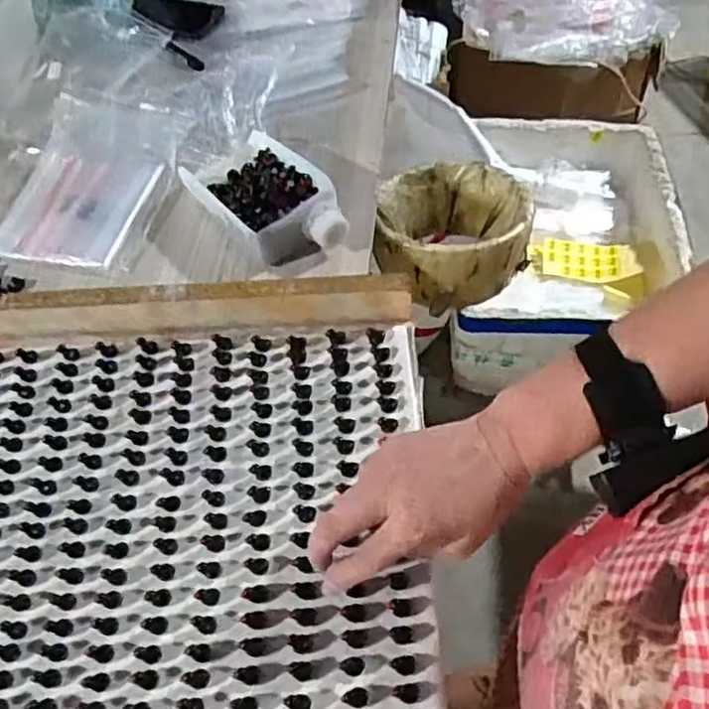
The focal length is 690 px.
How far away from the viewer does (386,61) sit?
2.811ft

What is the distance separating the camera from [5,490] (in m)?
0.505

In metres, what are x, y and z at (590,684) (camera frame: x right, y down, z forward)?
(0.106, 0.149, 0.310)

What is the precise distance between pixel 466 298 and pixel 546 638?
0.421 meters

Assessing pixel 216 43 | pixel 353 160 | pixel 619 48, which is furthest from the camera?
pixel 619 48

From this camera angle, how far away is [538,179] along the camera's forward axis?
1448 millimetres

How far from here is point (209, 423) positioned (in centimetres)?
52.8

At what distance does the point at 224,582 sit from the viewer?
0.467 metres

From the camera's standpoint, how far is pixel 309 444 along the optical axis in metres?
0.511

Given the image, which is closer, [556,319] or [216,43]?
[216,43]

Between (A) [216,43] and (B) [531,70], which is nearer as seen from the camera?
(A) [216,43]

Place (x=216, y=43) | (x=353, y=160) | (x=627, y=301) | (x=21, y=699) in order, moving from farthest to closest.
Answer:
1. (x=627, y=301)
2. (x=216, y=43)
3. (x=353, y=160)
4. (x=21, y=699)

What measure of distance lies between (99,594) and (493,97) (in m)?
1.560

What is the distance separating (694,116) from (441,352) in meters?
1.090

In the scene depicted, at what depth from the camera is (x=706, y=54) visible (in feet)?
6.394

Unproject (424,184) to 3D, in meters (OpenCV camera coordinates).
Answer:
(0.082, -0.200, 0.809)

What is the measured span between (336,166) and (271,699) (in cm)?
52.4

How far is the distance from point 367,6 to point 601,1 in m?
0.988

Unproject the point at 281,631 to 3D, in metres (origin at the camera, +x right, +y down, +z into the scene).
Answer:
(-0.047, 0.178, 0.442)

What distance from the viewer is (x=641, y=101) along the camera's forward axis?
5.727ft

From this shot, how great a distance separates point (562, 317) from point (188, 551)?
0.876 m

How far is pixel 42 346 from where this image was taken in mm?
576

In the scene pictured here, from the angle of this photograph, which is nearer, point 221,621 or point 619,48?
point 221,621
